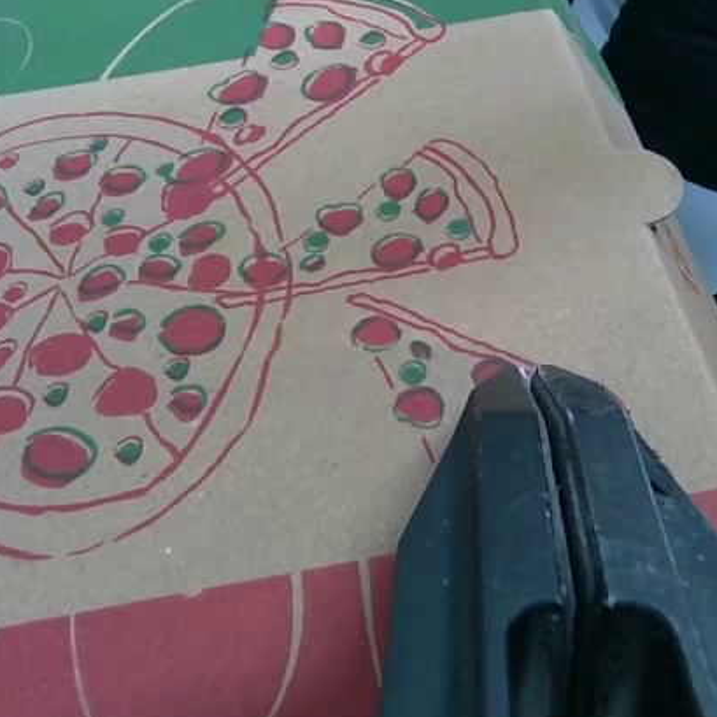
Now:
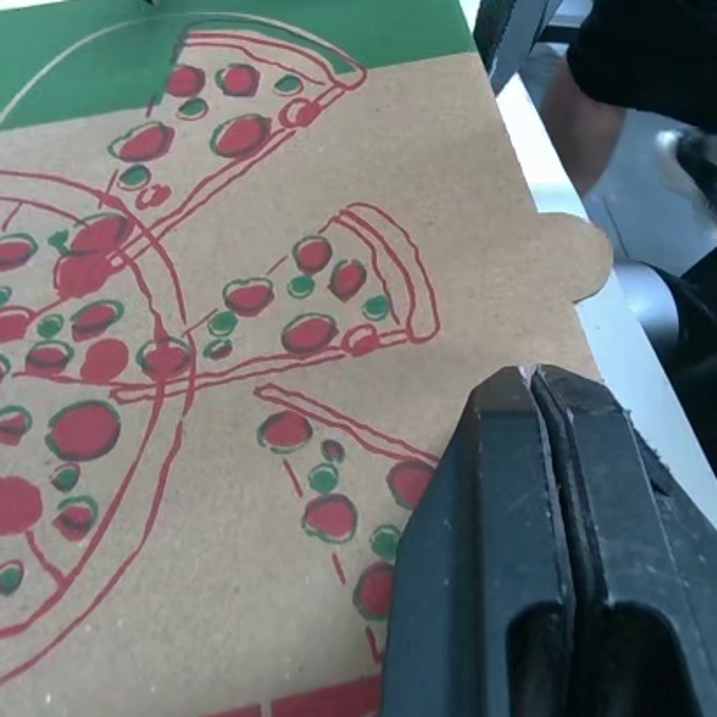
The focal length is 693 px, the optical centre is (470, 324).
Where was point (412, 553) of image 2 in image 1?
on the gripper
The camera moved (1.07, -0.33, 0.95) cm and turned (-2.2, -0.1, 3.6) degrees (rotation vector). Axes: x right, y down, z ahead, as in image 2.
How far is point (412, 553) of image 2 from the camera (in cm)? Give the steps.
Match in image 1: it moves with the camera, so can't triangulate
Depth by eye ≈ 6.5 cm
